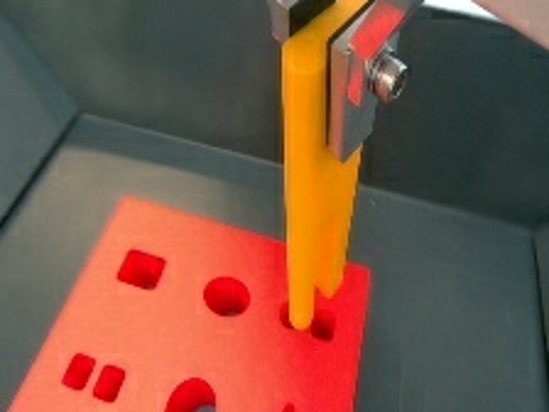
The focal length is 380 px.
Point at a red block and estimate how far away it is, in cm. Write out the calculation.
Pixel: (170, 373)
Endpoints: (43, 350), (354, 394)
Size in the image = √((354 - 43)² + (394 - 350)²) = 314 px
Actual size ≈ 22.9 cm
Distance from the camera = focal length × actual size / size in the image = 380 × 22.9 / 314 = 27.7 cm
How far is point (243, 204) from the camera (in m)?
0.410
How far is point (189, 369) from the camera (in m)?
0.276
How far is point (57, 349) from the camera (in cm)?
28.1
